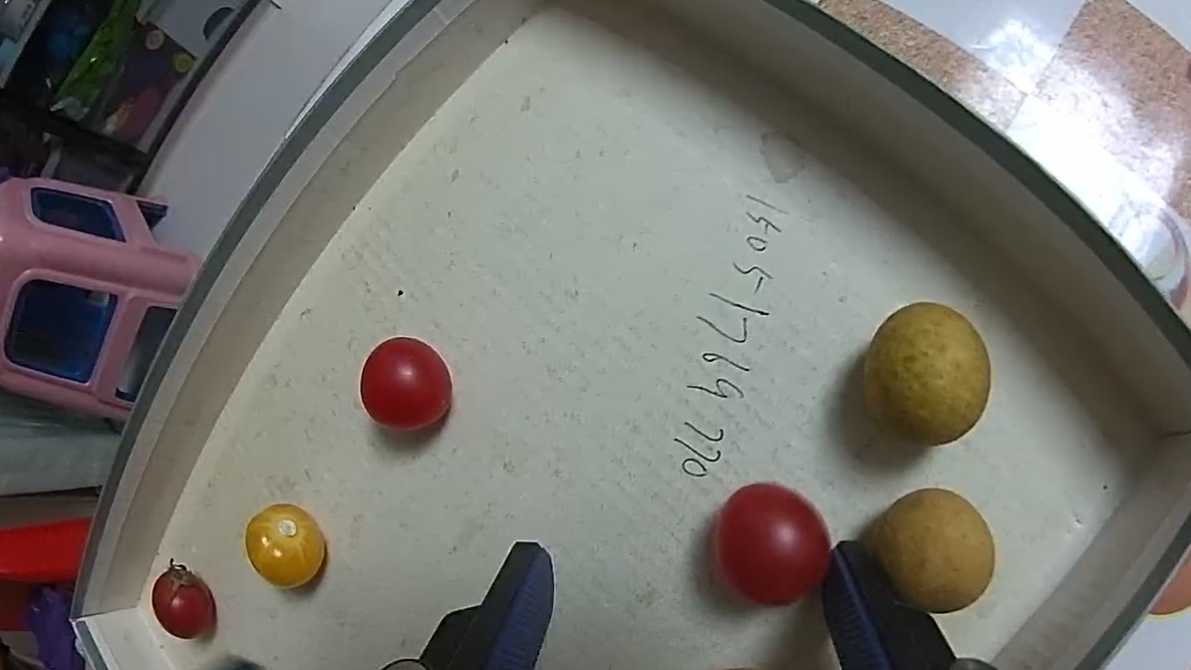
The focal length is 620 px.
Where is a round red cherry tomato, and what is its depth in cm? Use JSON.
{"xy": [768, 542], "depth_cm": 10.9}
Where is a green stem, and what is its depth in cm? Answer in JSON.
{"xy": [177, 576], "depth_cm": 13.7}
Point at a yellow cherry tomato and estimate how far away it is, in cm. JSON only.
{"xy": [285, 545], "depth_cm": 12.6}
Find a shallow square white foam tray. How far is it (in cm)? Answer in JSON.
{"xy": [602, 201], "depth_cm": 13.6}
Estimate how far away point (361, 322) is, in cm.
14.5
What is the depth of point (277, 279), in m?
0.143
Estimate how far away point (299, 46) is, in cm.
86.7
